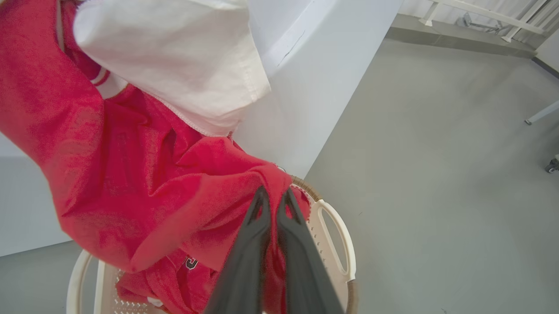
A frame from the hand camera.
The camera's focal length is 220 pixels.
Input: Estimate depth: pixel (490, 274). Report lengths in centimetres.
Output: 44.0
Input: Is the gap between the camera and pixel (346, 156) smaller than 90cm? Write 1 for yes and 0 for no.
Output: 1
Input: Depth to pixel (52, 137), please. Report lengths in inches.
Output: 5.0
